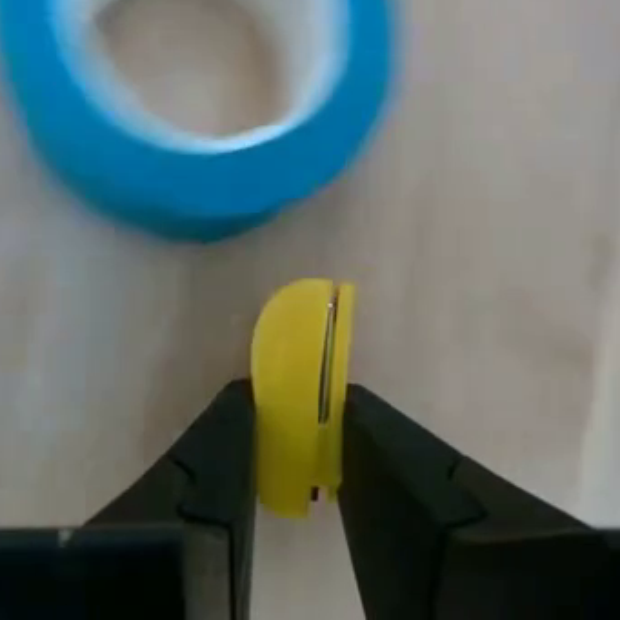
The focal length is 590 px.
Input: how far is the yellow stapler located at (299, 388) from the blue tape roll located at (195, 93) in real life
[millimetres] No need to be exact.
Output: 53mm
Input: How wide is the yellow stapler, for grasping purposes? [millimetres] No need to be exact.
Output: 15mm
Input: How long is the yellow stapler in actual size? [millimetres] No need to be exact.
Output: 38mm
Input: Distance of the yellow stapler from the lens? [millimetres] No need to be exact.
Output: 93mm
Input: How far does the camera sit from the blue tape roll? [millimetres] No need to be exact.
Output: 101mm
